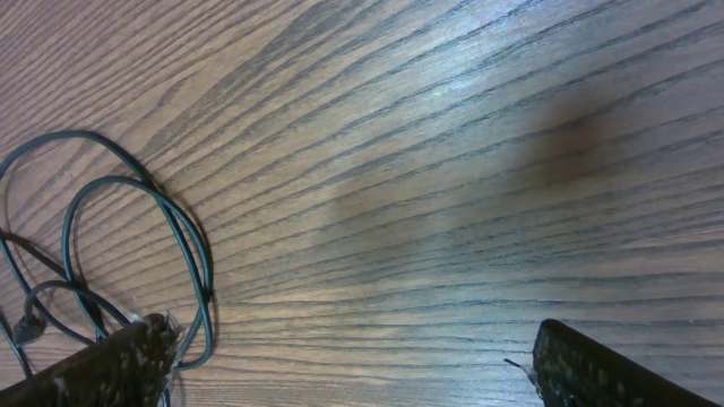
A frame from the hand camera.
<question>How far are the fingers' ends from the small plug located at (28,328), in centimeters? Just the number.</question>
<answer>35.3</answer>
